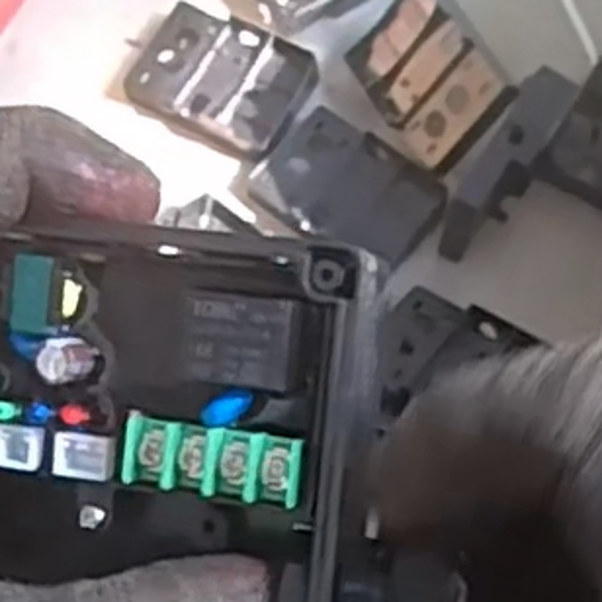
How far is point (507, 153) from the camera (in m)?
0.820
